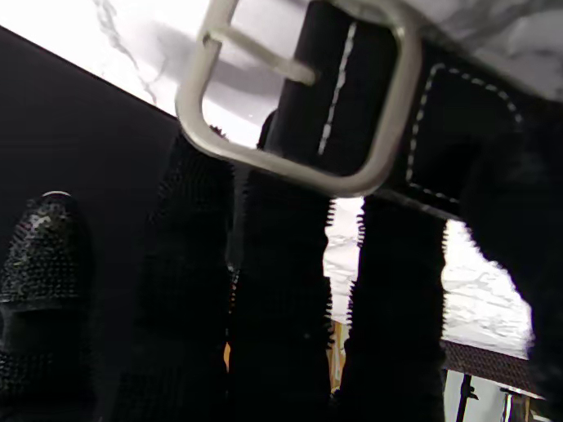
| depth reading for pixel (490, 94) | 4 inches |
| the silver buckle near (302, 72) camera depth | 3 inches |
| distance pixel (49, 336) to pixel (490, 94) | 4 inches |
